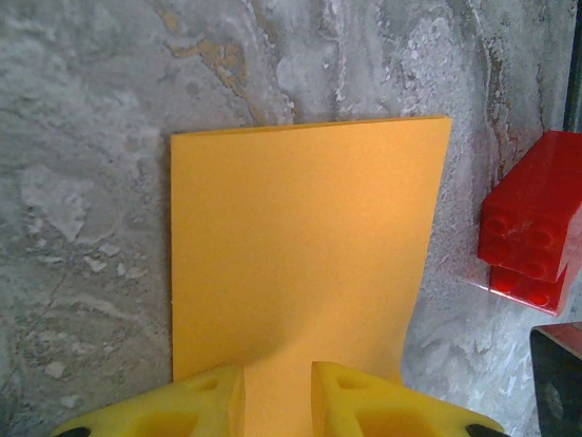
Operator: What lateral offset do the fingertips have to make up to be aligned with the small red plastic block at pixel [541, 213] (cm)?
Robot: right by 10 cm
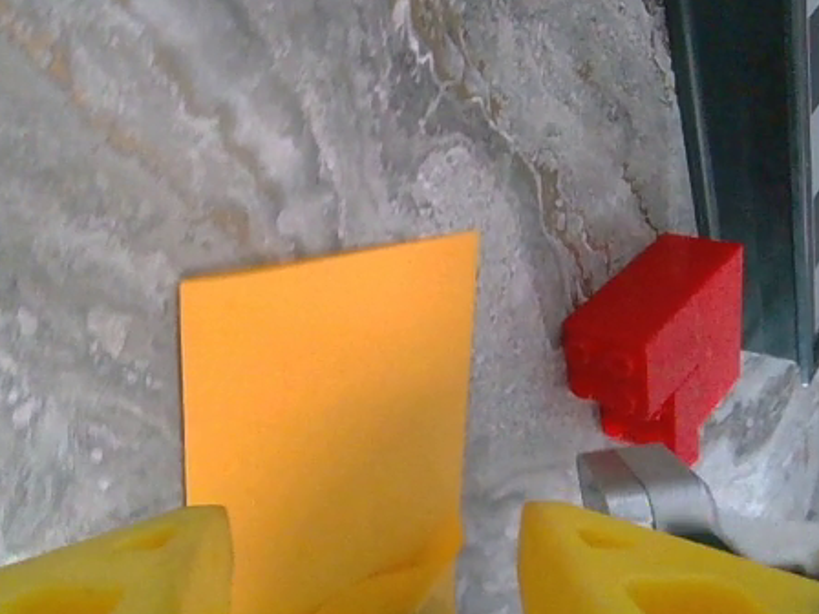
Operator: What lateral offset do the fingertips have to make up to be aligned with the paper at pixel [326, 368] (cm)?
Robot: left by 1 cm
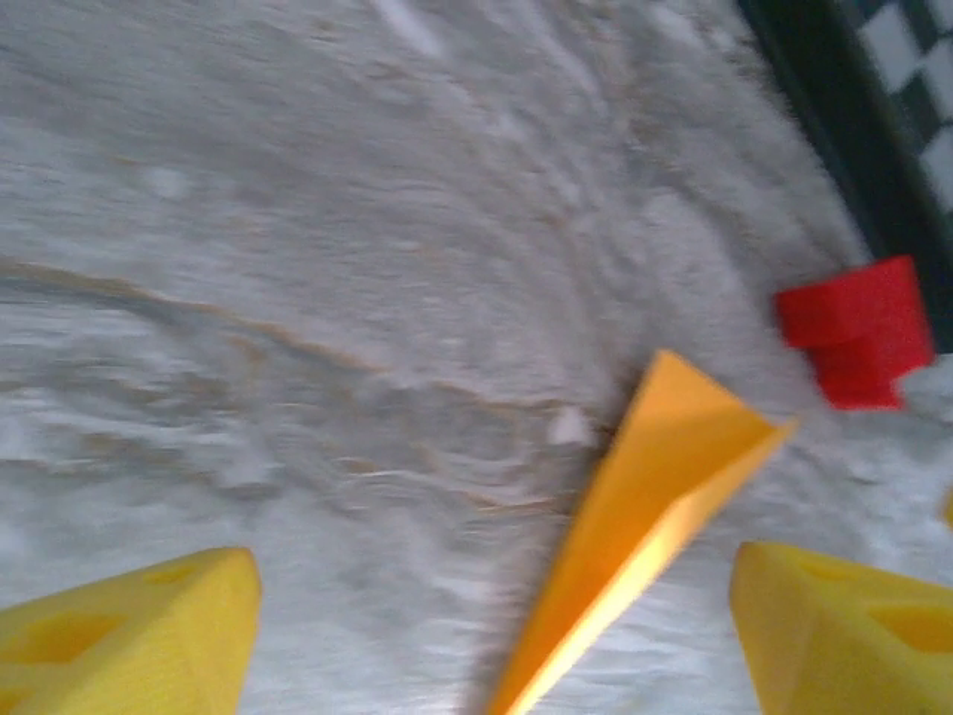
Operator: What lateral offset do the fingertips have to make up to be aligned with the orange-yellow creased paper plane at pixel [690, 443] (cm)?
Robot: right by 9 cm
